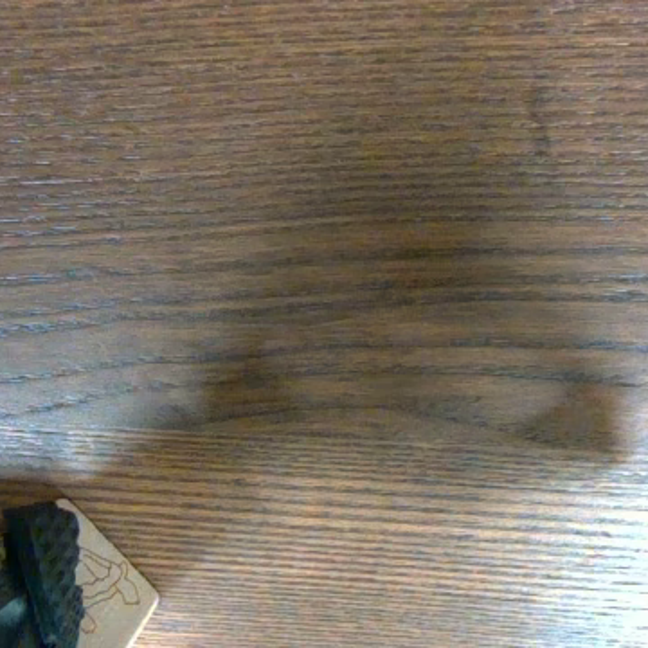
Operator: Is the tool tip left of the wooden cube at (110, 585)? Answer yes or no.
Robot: no
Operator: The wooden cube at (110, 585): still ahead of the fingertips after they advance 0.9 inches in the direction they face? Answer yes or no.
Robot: no
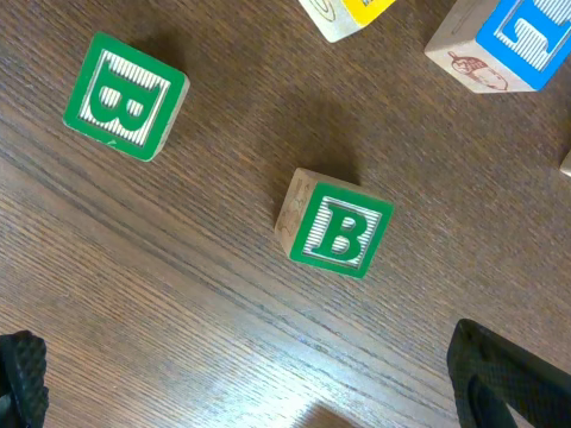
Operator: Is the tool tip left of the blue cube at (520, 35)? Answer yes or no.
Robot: yes
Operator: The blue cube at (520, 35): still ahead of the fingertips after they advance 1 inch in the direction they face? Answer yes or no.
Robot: yes
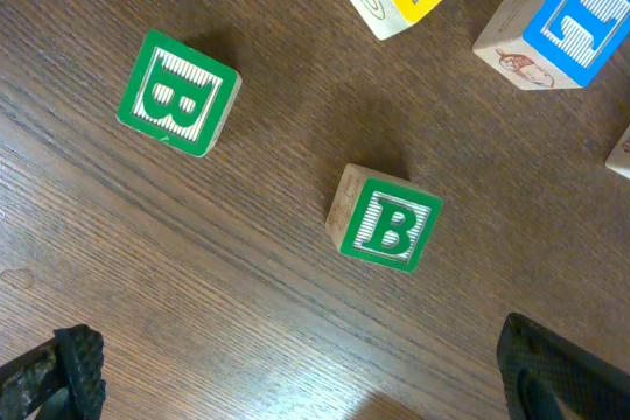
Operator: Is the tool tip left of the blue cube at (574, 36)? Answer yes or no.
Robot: yes
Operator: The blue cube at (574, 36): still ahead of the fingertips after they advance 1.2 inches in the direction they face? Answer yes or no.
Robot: yes
